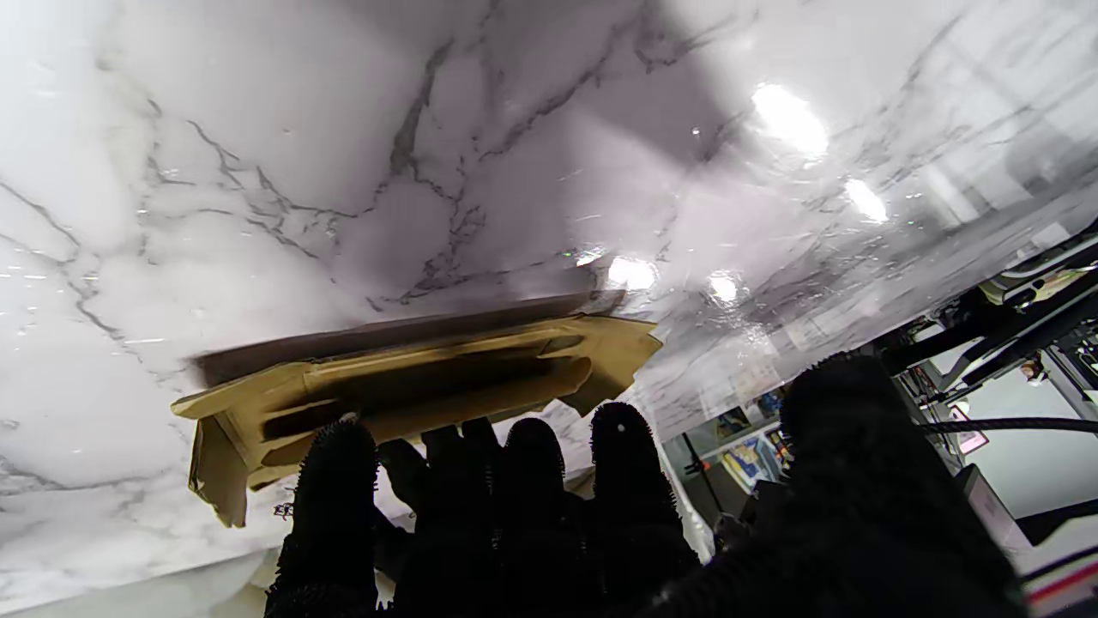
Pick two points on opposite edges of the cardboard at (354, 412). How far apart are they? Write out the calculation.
Physical span ≈ 19.7 cm
Edges: (191, 466), (636, 321)
Span in pixels = sqrt((636 - 191)^2 + (466 - 321)^2) = 468 px
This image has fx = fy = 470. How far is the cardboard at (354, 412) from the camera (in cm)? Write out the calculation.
Distance from the camera = focal length * physical span / span in pixels = 470 * 19.7 / 468 = 19.8 cm
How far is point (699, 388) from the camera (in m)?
0.53
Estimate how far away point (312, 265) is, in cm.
12.9
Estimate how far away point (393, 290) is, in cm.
15.2
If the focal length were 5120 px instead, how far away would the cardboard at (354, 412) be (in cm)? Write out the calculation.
Distance from the camera = focal length * physical span / span in pixels = 5120 * 19.7 / 468 = 215.5 cm
